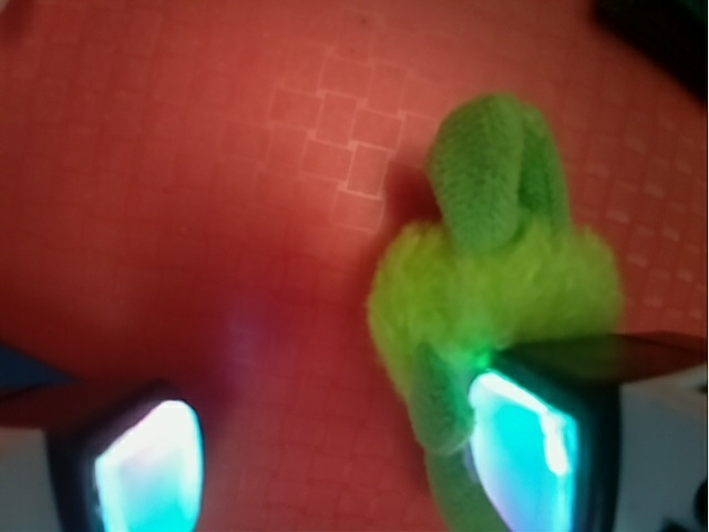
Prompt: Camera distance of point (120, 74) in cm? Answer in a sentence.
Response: The distance between the lens and point (120, 74) is 7.1 centimeters.

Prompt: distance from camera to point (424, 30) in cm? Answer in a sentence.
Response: In this image, the depth of point (424, 30) is roughly 7.2 centimeters.

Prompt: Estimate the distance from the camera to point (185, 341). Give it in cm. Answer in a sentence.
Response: The distance between the camera and point (185, 341) comes out to 7.8 centimeters.

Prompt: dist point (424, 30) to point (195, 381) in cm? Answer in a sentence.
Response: The direct distance between point (424, 30) and point (195, 381) works out to 8.9 centimeters.

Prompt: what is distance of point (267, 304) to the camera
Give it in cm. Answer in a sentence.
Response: The camera depth at point (267, 304) is 7.8 centimeters.

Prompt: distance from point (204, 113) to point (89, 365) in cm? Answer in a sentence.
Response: Between point (204, 113) and point (89, 365), the distance is 6.0 centimeters.

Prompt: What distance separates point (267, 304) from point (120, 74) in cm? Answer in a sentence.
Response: Between point (267, 304) and point (120, 74), the distance is 5.6 centimeters.

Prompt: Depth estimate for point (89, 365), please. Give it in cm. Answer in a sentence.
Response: The picture puts point (89, 365) at a depth of 7.8 centimeters.

